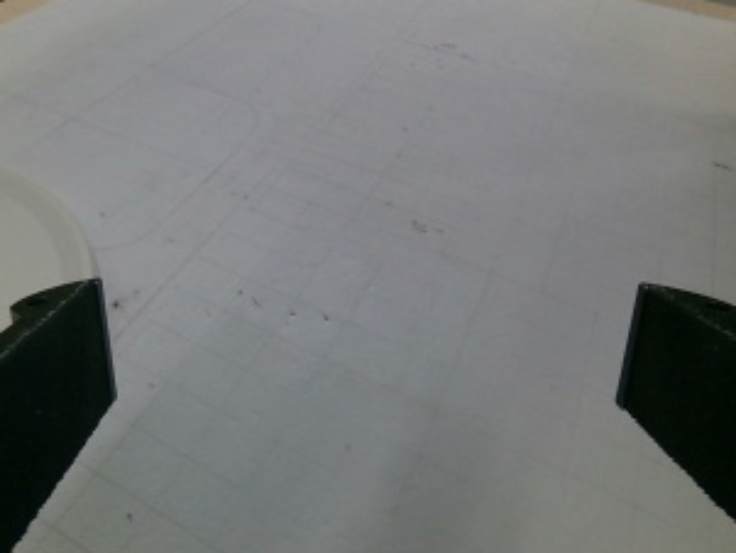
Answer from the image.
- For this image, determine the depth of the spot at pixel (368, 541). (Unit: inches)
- 6.7 in
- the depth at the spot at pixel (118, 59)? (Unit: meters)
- 0.351 m
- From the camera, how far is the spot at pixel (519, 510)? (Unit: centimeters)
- 18.5 cm
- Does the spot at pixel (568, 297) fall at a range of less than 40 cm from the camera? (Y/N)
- Y
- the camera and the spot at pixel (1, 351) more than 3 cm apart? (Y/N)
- Y
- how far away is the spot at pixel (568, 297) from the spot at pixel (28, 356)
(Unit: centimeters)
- 23.3 cm
